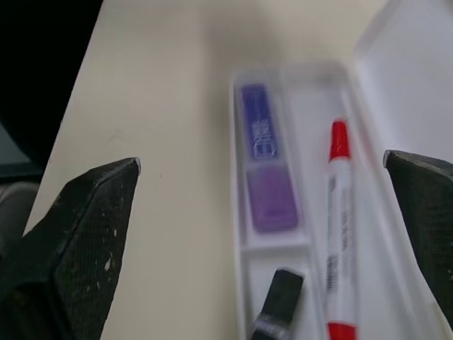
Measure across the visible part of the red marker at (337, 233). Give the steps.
True size ≈ 1.3 cm
Edges: (327, 233), (353, 233)
Size in the image = 353 − 327 = 26 px
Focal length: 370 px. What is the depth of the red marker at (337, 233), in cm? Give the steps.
Depth = focal length × true size ÷ size in the image = 370 × 1.3 ÷ 26 = 18.5 cm
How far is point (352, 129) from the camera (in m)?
0.248
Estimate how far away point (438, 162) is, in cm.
8.4
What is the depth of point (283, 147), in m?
0.241
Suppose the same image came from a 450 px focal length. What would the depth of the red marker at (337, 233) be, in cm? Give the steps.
Depth = focal length × true size ÷ size in the image = 450 × 1.3 ÷ 26 = 22.5 cm
